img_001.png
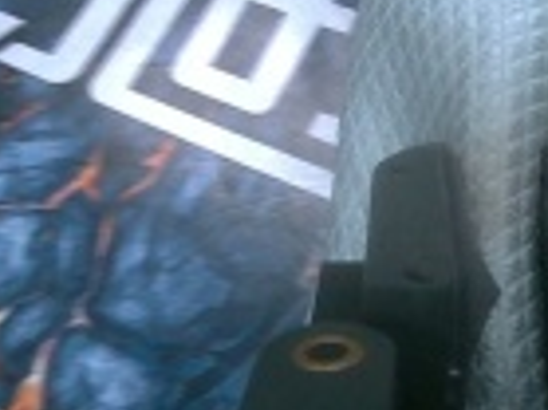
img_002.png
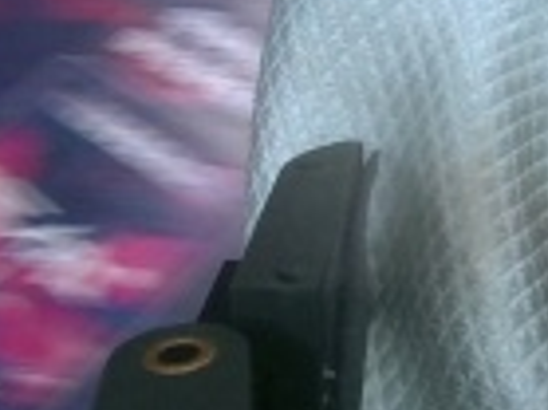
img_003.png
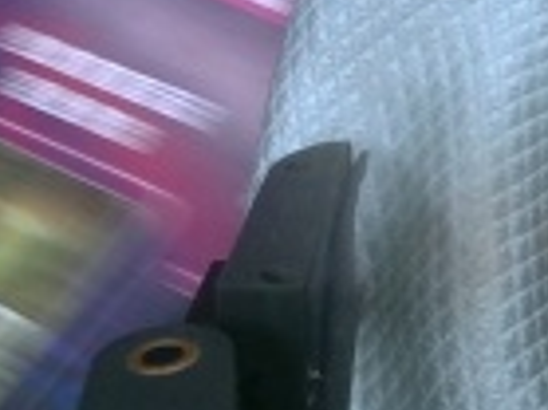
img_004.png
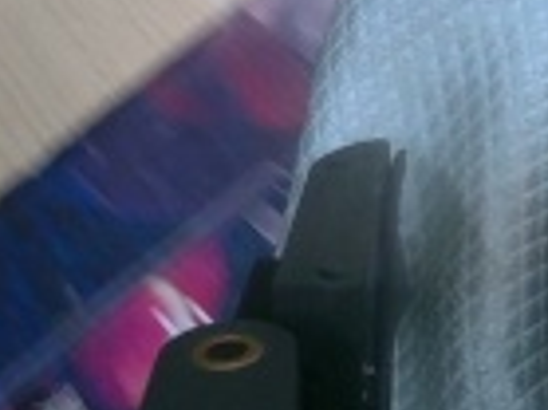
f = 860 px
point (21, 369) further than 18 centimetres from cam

No

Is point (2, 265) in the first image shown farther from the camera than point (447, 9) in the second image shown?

Yes

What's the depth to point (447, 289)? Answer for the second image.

About 9.2 centimetres

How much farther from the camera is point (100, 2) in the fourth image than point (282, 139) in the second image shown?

4.8 centimetres

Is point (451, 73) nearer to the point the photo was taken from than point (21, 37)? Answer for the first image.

Yes

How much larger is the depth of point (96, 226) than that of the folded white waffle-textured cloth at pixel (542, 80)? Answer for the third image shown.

About 2.7 centimetres

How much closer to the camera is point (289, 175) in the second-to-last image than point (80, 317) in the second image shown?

3.2 centimetres

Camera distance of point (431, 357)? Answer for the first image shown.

About 7.5 centimetres

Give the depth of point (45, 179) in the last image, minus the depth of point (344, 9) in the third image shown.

2.5 centimetres

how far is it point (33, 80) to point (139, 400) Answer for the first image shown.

About 6.5 centimetres

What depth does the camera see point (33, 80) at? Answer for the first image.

About 16.7 centimetres

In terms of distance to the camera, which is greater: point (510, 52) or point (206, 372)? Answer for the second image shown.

Point (510, 52)

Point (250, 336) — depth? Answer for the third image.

About 6.9 centimetres

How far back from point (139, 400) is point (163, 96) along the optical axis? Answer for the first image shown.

About 2.2 centimetres

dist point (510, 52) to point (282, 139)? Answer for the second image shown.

About 2.8 centimetres

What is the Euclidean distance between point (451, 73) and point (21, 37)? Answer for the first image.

About 10.4 centimetres

